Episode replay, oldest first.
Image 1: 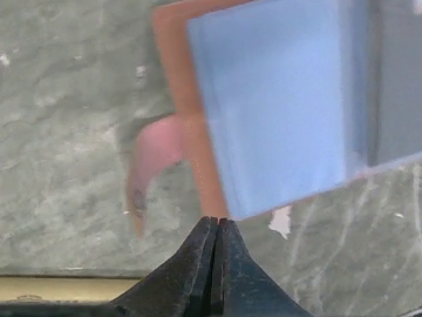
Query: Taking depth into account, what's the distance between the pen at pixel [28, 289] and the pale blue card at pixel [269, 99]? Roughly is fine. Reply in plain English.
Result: The Euclidean distance from the pen at pixel [28, 289] to the pale blue card at pixel [269, 99] measures 13 cm.
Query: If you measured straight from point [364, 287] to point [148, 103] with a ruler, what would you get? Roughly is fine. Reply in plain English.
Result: A straight line from point [364, 287] to point [148, 103] would be 18 cm long.
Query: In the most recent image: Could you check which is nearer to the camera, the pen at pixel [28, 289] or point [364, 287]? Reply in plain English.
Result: Between the pen at pixel [28, 289] and point [364, 287], the one closer to the camera is the pen at pixel [28, 289].
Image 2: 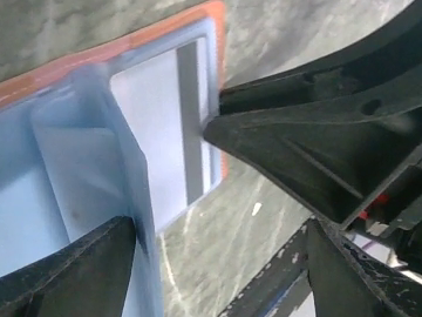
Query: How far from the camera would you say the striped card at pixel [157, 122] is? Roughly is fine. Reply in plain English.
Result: The depth of the striped card at pixel [157, 122] is 20 cm.
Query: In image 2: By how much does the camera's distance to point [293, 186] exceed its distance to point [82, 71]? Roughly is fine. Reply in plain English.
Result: Relative to the camera, point [293, 186] is deeper than point [82, 71] by 5 cm.
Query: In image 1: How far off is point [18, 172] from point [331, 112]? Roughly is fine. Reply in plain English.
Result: The 3D distance between point [331, 112] and point [18, 172] comes to 13 cm.
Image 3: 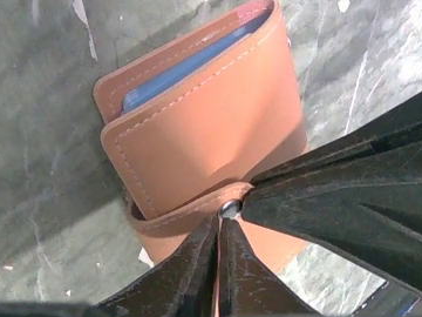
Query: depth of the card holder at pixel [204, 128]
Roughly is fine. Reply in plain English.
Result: The estimated depth of the card holder at pixel [204, 128] from the camera is 14 cm.
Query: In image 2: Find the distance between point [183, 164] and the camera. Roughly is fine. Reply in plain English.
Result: From the lens, point [183, 164] is about 22 cm away.
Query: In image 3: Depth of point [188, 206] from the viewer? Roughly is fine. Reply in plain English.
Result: Point [188, 206] appears at a camera distance of 15 cm.
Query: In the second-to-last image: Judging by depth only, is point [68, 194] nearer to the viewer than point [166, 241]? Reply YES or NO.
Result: YES
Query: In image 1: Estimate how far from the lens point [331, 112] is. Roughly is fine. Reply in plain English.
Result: The camera sees point [331, 112] at a depth of 20 cm.
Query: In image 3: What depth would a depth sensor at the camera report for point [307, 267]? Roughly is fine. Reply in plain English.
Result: Point [307, 267] appears at a camera distance of 26 cm.
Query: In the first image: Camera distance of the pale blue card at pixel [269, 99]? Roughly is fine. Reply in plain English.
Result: The pale blue card at pixel [269, 99] has a depth from the camera of 19 cm.
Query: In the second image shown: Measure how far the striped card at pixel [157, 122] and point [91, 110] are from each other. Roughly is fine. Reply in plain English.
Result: Taking depth into account, the striped card at pixel [157, 122] and point [91, 110] are 4 cm apart.
